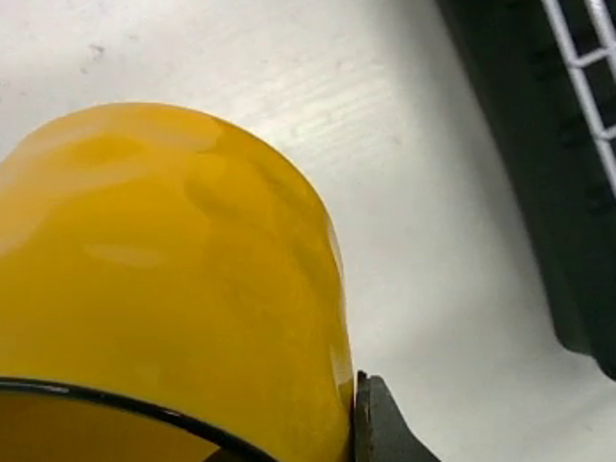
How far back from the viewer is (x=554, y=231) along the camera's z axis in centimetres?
27.1

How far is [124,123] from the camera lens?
13.9cm

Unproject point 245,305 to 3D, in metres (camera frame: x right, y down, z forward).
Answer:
(-0.009, 0.011, 0.105)

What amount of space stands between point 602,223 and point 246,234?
0.203 m

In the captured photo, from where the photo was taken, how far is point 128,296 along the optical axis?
0.096m

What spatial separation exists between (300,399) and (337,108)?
0.215 meters

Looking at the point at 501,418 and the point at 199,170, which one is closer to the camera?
the point at 199,170

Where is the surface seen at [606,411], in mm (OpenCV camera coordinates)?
(144, 87, 316)

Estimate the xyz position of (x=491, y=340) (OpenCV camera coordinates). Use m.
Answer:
(0.084, 0.050, 0.308)

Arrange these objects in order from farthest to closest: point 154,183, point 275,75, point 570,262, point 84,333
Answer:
point 275,75, point 570,262, point 154,183, point 84,333

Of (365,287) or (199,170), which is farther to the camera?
(365,287)

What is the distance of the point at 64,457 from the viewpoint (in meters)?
0.138

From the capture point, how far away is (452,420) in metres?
0.305

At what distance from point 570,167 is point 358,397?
18.3cm

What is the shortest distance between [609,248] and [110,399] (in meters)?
0.242

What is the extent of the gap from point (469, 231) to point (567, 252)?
4.9 centimetres

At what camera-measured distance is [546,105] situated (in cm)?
27.0

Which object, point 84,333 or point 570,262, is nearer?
point 84,333

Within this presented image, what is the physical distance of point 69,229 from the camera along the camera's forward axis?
0.107 metres

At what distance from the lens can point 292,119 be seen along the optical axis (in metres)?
0.298

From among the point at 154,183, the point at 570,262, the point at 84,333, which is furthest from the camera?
the point at 570,262

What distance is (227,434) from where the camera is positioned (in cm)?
8.6

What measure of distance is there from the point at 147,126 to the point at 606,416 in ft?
0.894
